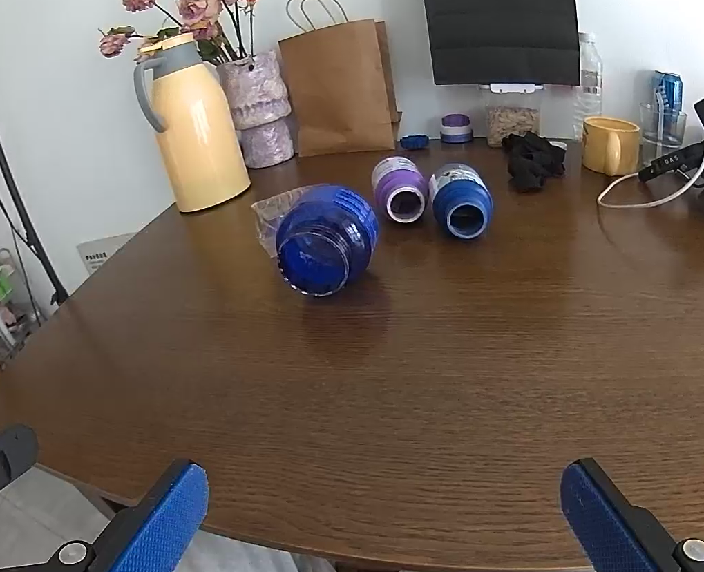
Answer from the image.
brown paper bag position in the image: (x=340, y=90)
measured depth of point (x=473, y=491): 20.2 cm
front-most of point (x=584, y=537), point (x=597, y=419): Point (x=584, y=537)
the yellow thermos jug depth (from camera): 62.6 cm
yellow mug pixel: (x=610, y=145)
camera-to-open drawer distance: Can't see any open drawer
